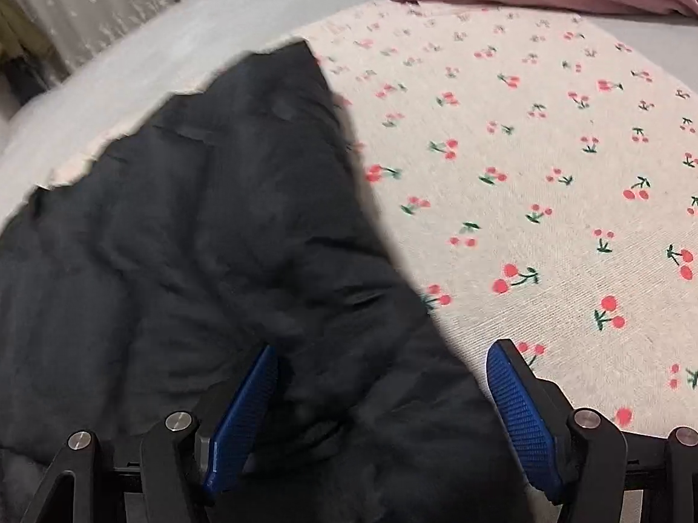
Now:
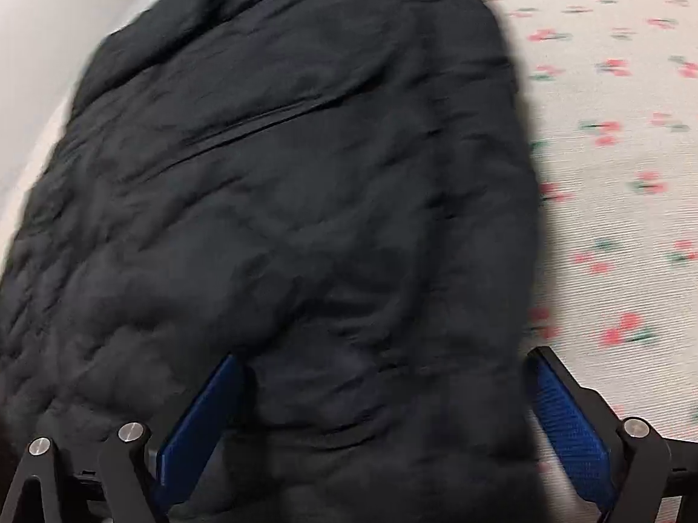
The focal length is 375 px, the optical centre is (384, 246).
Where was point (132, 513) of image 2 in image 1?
on the gripper
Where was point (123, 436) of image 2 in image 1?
on the gripper
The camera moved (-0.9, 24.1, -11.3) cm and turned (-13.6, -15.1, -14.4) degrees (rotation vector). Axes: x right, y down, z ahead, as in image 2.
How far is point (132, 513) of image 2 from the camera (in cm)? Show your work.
Match in image 1: it moves with the camera, so can't triangulate
Estimated depth ≈ 4.1 cm
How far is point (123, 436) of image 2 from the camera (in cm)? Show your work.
Match in image 1: it moves with the camera, so can't triangulate
Estimated depth ≈ 6.1 cm
